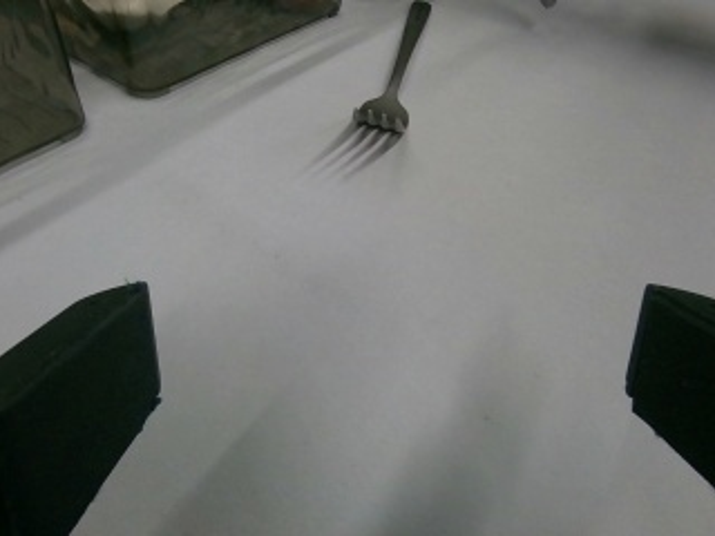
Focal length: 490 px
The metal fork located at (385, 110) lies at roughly 22.2 cm from the camera.
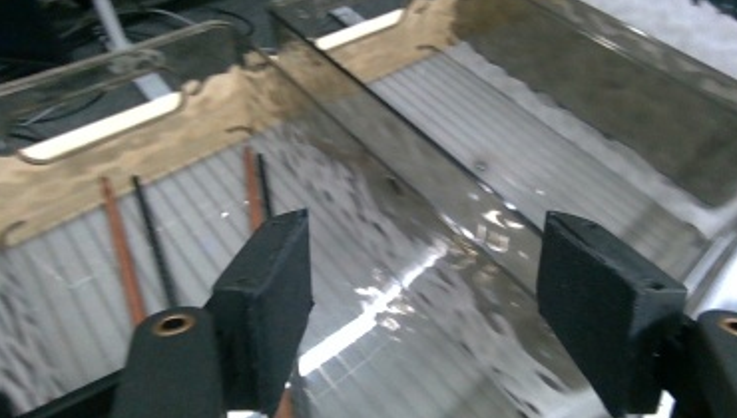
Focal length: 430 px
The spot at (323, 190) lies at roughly 24.8 cm from the camera.
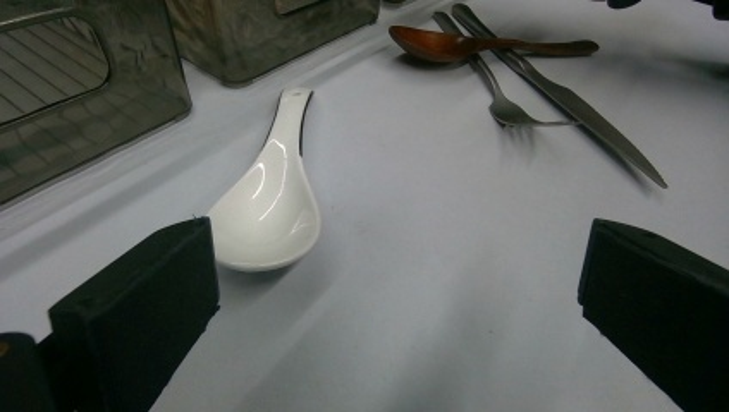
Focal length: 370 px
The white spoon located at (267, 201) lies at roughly 15.1 cm from the camera.
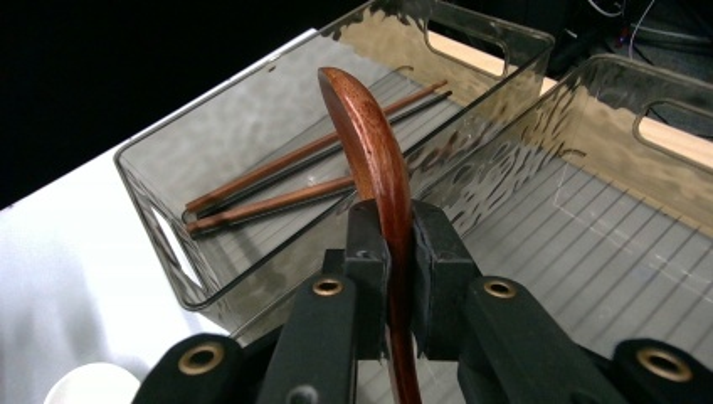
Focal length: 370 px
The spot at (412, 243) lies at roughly 8.5 cm from the camera.
